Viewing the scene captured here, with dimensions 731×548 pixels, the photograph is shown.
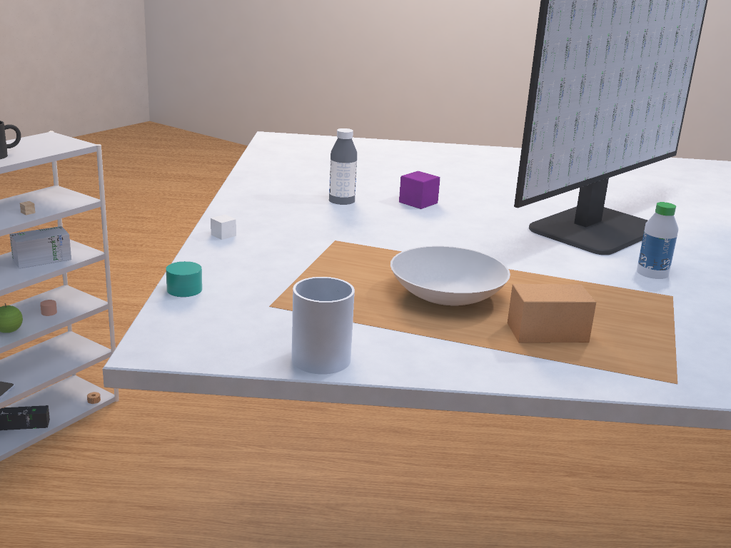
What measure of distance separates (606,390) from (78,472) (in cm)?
146.5

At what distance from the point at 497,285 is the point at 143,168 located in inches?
135.66

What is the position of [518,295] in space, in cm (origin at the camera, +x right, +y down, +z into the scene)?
(20.5, 2.9, 113.9)

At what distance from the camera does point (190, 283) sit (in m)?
1.211

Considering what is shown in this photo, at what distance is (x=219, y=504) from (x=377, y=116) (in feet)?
8.935

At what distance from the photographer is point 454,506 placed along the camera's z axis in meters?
2.023

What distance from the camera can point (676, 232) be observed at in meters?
1.348

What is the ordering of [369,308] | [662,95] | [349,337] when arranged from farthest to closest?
1. [662,95]
2. [369,308]
3. [349,337]

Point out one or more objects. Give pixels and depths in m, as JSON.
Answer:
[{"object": "bottle", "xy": [658, 242], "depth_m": 1.349}]

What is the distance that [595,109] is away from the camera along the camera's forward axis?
56.01 inches

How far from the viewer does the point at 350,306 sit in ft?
3.360

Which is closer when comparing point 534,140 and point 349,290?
point 349,290

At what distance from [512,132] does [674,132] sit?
2.283m

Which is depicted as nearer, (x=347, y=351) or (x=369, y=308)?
(x=347, y=351)

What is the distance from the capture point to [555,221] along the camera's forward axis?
1.575 metres

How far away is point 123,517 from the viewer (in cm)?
192.3

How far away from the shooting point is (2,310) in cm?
203.8

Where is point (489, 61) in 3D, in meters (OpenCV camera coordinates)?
(0.565, -0.969, 3.882)
